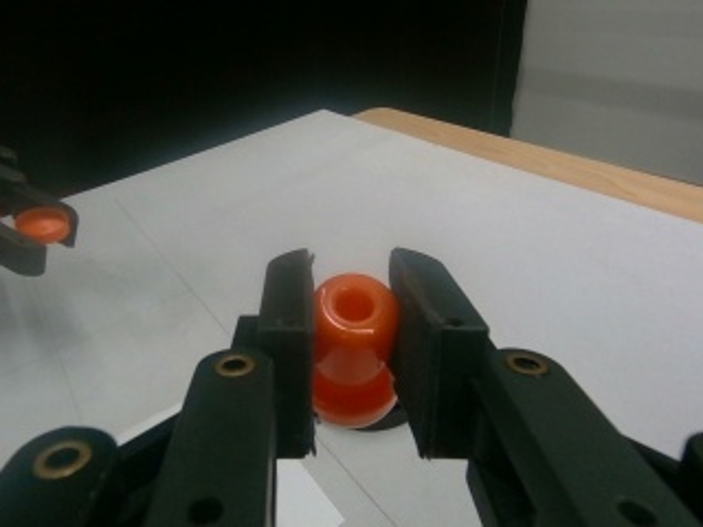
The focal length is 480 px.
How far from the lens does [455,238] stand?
1.172 feet

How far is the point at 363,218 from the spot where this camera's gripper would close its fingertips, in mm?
284

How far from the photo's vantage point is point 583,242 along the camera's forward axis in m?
0.341

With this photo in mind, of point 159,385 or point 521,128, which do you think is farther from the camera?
point 521,128

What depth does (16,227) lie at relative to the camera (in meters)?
0.238

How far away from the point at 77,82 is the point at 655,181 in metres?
0.618

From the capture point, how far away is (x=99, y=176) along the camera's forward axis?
0.575 m

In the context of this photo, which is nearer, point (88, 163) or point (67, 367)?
point (67, 367)

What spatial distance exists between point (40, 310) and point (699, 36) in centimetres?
167.0

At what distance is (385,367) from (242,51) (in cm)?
72.0

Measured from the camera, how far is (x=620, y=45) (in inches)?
57.80

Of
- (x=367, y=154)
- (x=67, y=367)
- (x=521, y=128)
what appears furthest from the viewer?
(x=521, y=128)

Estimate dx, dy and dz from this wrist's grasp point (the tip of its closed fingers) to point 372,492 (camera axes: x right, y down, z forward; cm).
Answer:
(1.0, 8.8, 8.9)

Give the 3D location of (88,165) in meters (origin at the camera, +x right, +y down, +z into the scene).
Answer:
(-0.326, -0.122, 0.563)

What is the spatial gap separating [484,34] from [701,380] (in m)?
1.221

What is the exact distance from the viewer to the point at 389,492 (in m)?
0.200

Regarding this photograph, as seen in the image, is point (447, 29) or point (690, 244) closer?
point (690, 244)

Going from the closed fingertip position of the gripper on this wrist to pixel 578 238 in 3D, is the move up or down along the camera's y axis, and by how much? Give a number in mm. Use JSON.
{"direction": "up", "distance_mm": 26}

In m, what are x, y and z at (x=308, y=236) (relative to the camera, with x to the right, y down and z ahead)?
(-0.035, -0.022, 0.376)

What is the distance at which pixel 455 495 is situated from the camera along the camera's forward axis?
0.651 ft

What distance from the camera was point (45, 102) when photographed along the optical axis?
51.4 centimetres

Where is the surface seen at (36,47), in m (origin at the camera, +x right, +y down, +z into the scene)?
(-0.356, -0.245, 0.505)

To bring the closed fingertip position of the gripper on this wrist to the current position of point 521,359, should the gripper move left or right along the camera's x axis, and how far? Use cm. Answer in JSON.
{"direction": "right", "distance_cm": 2.7}

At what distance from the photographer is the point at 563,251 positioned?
0.333 metres

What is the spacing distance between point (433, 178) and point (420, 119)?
8.54 inches

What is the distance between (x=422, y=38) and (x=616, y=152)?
2.874 feet

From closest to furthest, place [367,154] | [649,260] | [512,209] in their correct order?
[649,260]
[512,209]
[367,154]
